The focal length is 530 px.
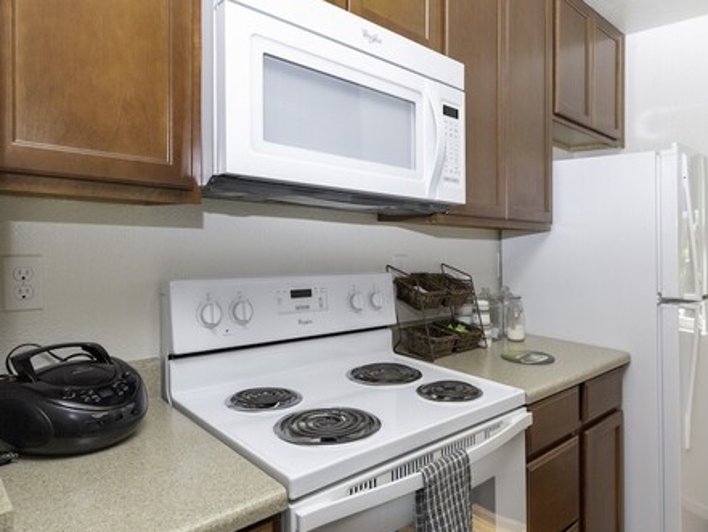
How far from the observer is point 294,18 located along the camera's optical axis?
1.21 m

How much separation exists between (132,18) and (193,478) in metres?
0.88

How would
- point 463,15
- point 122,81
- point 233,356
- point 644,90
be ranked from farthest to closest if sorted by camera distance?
point 644,90
point 463,15
point 233,356
point 122,81

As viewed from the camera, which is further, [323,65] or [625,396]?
[625,396]

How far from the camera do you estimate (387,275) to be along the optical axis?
1836 mm

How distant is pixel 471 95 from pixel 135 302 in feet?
3.87

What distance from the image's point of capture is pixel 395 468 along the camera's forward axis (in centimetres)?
102

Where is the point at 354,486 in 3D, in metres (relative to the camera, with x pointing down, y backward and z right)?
(0.41, -0.95, 0.00)

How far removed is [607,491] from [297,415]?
4.23 feet

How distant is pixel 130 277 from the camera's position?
1.41 m

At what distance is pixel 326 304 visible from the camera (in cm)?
166

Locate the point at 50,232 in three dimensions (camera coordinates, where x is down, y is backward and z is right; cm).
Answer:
(-7, -131, -69)

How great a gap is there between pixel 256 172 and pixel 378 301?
784 millimetres

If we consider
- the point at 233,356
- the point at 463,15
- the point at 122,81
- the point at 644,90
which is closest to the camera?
the point at 122,81

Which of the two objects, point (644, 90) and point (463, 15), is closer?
point (463, 15)

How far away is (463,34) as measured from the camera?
171 cm

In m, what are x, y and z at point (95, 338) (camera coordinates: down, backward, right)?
(0.18, -1.35, -0.62)

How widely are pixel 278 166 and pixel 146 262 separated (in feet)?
1.65

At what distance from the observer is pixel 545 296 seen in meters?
2.14

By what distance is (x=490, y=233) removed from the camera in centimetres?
235

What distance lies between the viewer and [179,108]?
46.0 inches

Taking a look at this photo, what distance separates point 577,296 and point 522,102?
78 cm
